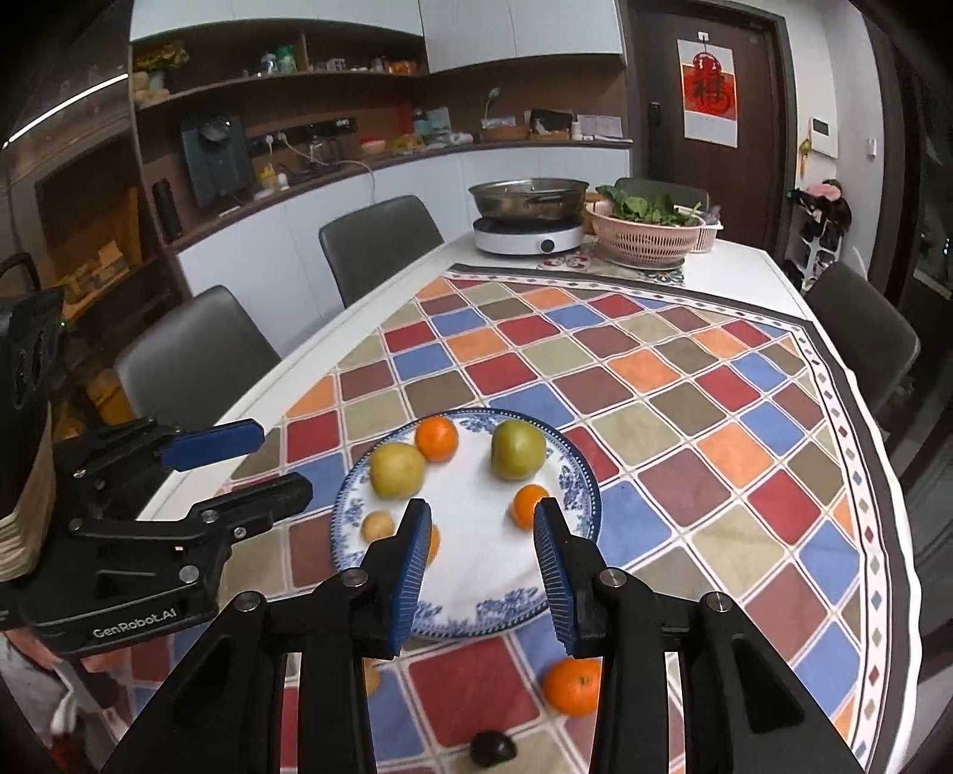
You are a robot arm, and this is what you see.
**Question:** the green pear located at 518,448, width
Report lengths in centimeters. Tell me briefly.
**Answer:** 4.3 cm, roughly.

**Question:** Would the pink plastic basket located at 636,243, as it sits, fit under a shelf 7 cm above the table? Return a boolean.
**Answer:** false

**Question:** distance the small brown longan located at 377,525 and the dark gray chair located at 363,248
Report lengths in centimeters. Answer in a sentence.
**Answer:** My estimate is 77.0 cm.

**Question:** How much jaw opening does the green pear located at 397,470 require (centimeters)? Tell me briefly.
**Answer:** Best guess: 4.4 cm.

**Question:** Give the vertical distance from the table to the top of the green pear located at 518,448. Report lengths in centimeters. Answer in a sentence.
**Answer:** It reaches 4.8 cm.

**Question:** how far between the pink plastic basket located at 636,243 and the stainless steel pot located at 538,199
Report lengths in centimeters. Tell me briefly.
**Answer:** About 19.7 cm, straight-line.

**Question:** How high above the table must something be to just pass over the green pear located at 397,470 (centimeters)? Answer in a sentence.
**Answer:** It reaches 4.7 cm.

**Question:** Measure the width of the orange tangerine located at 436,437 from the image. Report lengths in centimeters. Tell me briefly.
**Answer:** Probably around 3.8 cm.

